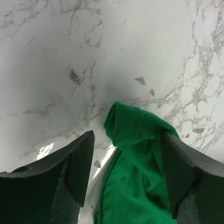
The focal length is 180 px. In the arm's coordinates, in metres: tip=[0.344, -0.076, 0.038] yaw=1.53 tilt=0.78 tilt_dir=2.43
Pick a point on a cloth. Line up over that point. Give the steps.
Cloth: at (135, 186)
Spot straight below the gripper: (126, 135)
Error right in the picture ≈ 0.025 m
Error up in the picture ≈ -0.078 m
Picture right, in the arm's axes = (cos(yaw), sin(yaw)) = (cos(1.53), sin(1.53)) = (0.041, 0.999)
Picture up, in the arm's axes = (-sin(yaw), cos(yaw)) = (-0.999, 0.041)
Move = error right × picture right + error up × picture up = 0.025 × (0.041, 0.999) + (-0.078) × (-0.999, 0.041) = (0.079, 0.022) m
Target = tip + move = (0.344, -0.076) + (0.079, 0.022) = (0.423, -0.054) m
Distance to move = √(0.079² + 0.022²) = 0.082 m
Lined up before the move (within 0.02 m)? 0.082 ≥ 0.02, so no
